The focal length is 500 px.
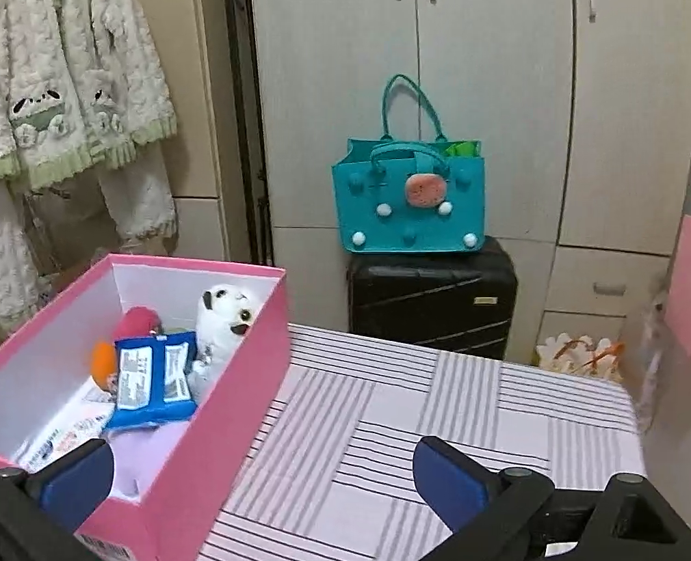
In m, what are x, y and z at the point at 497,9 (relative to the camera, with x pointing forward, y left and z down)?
(0.949, -0.344, -0.581)

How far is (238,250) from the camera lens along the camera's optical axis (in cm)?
146.0

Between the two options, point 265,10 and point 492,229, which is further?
point 492,229

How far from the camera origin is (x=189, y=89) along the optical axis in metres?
1.20

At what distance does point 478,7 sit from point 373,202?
0.50 meters

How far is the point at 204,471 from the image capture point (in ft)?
1.03

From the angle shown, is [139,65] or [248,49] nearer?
[139,65]

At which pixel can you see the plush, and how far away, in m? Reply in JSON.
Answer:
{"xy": [226, 315], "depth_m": 0.441}

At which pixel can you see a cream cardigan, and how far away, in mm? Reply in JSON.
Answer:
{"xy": [52, 62], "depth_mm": 827}

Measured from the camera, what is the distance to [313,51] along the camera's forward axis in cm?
103.3

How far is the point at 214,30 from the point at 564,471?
1230 mm

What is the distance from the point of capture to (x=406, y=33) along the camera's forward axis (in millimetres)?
998

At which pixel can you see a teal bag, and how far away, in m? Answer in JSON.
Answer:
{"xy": [408, 199], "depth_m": 0.965}

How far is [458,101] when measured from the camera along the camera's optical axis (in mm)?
1057

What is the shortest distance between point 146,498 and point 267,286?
263 millimetres

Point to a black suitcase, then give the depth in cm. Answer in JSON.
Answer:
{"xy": [435, 294], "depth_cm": 101.9}

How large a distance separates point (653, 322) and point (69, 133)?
141.8 centimetres

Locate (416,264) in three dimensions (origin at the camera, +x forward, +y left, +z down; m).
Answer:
(1.027, -0.144, -0.033)

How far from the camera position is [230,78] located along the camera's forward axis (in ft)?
4.19

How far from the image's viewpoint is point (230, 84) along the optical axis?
4.214 ft

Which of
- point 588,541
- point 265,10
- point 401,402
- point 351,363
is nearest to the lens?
point 588,541
